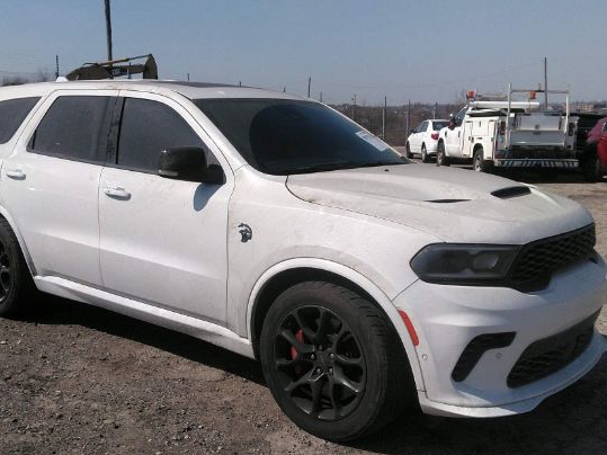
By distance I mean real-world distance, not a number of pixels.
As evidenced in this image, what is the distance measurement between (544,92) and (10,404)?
51.9 ft

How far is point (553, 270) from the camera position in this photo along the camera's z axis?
3.38 metres

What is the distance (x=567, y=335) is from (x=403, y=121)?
35.8 metres

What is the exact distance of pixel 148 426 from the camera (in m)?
3.51

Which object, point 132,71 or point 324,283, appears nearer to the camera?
point 324,283

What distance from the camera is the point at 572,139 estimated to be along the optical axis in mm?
16073

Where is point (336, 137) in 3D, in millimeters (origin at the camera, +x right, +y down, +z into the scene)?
(203, -568, 4495)

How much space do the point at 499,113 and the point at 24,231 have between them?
561 inches

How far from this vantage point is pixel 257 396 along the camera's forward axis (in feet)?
12.9

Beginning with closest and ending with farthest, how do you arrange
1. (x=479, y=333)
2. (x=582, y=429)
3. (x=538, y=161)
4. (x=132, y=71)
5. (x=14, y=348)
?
(x=479, y=333) < (x=582, y=429) < (x=14, y=348) < (x=132, y=71) < (x=538, y=161)

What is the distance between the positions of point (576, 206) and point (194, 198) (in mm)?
2070

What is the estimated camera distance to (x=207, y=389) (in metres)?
4.01

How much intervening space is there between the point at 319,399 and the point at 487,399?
2.58ft

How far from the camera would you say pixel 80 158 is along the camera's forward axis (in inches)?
179

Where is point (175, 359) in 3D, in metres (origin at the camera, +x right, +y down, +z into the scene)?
(-0.83, 0.86, 4.46)

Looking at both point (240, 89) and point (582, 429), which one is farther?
point (240, 89)

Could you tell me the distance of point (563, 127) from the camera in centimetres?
1604

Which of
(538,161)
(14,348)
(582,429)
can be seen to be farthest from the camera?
(538,161)

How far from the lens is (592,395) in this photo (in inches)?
158

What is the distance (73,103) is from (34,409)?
2164 mm

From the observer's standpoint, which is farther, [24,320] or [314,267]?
[24,320]

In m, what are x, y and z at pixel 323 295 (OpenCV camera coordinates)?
(0.09, 0.32, 3.26)

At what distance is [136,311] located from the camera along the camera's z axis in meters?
4.20
